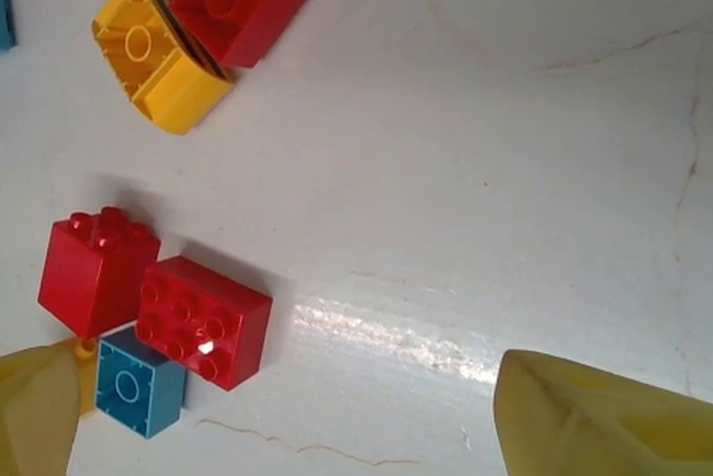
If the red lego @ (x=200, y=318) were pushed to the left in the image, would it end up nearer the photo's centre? No.
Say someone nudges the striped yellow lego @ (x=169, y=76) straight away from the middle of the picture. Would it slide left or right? Left.
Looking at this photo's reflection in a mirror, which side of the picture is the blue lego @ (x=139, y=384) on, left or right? Right.
